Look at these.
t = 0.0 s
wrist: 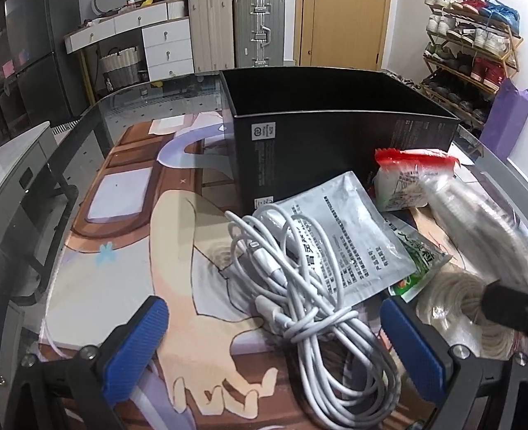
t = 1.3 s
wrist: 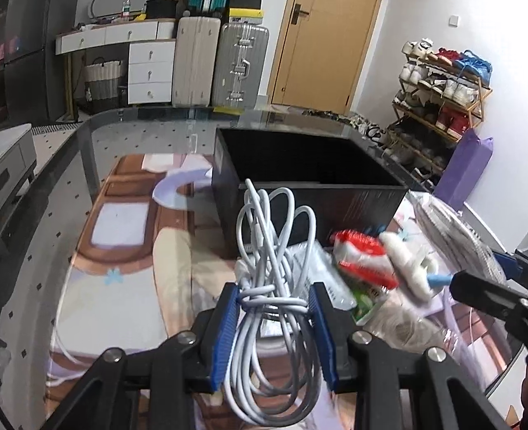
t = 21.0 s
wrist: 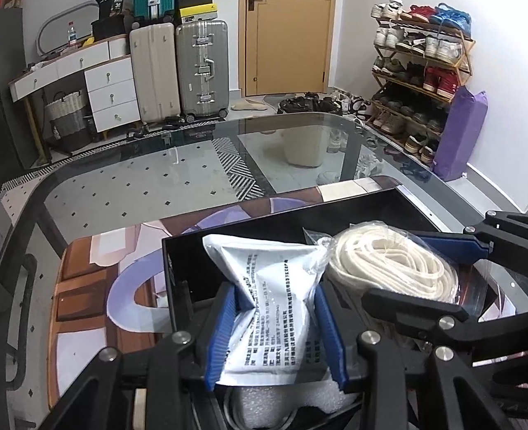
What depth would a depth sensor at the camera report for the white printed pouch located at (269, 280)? 12.8 centimetres.
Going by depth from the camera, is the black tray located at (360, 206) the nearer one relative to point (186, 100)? Yes.
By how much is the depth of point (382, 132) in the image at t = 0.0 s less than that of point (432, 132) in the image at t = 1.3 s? 132.2 centimetres.
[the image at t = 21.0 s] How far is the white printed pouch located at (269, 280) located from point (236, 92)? 234.5 centimetres.
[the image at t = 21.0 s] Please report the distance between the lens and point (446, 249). 12.5 centimetres.
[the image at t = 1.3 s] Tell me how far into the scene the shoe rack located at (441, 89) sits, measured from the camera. 114.1 centimetres.
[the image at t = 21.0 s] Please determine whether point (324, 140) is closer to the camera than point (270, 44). Yes.
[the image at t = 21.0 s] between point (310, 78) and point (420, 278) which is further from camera Point (310, 78).
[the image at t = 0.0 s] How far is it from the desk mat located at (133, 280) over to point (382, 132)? 18.1 centimetres.
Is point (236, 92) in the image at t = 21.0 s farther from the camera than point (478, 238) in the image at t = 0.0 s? Yes.
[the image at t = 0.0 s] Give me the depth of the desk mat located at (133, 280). 13.9 centimetres.
